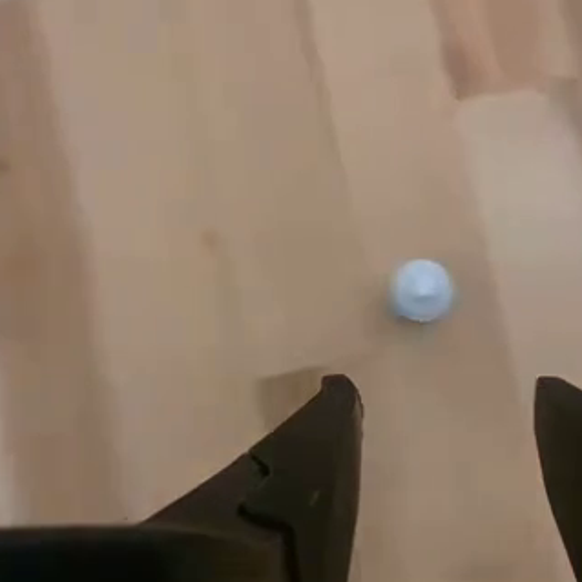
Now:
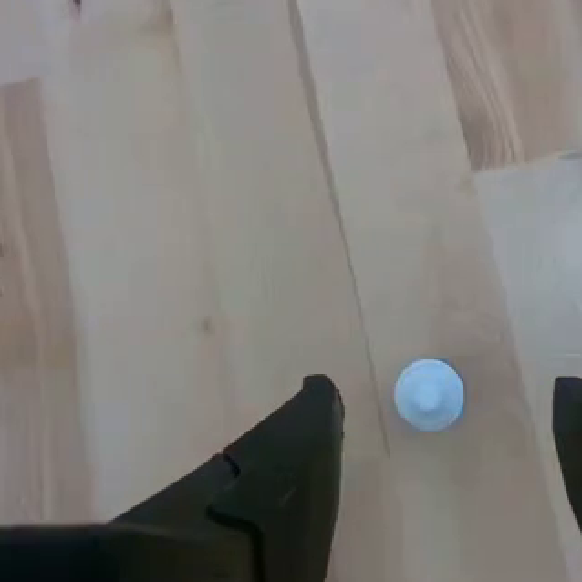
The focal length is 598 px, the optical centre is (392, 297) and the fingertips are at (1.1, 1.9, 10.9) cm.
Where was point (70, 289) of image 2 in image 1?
[73, 205]
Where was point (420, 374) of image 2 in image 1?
[416, 270]
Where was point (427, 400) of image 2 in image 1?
[424, 292]
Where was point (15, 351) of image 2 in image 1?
[21, 264]
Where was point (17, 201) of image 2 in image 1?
[15, 119]
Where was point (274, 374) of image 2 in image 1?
[276, 284]
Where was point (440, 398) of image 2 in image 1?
[435, 290]
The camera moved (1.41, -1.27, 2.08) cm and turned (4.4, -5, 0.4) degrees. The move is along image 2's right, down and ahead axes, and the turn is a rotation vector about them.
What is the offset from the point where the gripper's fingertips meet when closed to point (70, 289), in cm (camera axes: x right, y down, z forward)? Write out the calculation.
Match in image 1: (73, 205)
Lens distortion: small
With the camera's turn undone = (73, 205) rotated by (-4.4, 5, -0.4) degrees = (139, 256)
Shift in x = 139 - 70 = 69 px
Pixels from centre = 139 - 392 = -253 px
Depth = (focal length × move right - pixels from centre × move ahead) / shift = (598 × 1.41 - (-253) × 2.08) / 69 = (843.18 - (-526.24)) / 69 = 1369.42 / 69 = 19.8 cm
Right of the camera = (x - centre x) × depth / focal length = (70 - 392) × 19.8 / 598 = -10.7 cm
Down from the camera = (y - centre y) × depth / focal length = (289 - 297) × 19.8 / 598 = -0.3 cm
From the fingertips = (right, down, depth) - fingertips = (-10.7, -0.3, 19.8) - (1.1, 1.9, 10.9) = (-11.8, -2.2, 8.9) cm
Would closing now pinch that exact spot? no
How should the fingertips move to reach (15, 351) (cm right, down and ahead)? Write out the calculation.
Match in image 1: (21, 264)
Lens distortion: small
With the camera's turn undone = (21, 264) rotated by (-4.4, 5, -0.4) degrees = (90, 313)
Shift in x = 90 - 15 = 75 px
Pixels from centre = 90 - 392 = -302 px
Depth = (focal length × move right - pixels from centre × move ahead) / shift = (598 × 1.41 - (-302) × 2.08) / 75 = (843.18 - (-628.16)) / 75 = 1471.34 / 75 = 19.6 cm
Right of the camera = (x - centre x) × depth / focal length = (15 - 392) × 19.6 / 598 = -12.4 cm
Down from the camera = (y - centre y) × depth / focal length = (351 - 297) × 19.6 / 598 = 1.8 cm
From the fingertips = (right, down, depth) - fingertips = (-12.4, 1.8, 19.6) - (1.1, 1.9, 10.9) = (-13.5, -0.1, 8.7) cm
Would closing now pinch that exact spot? no
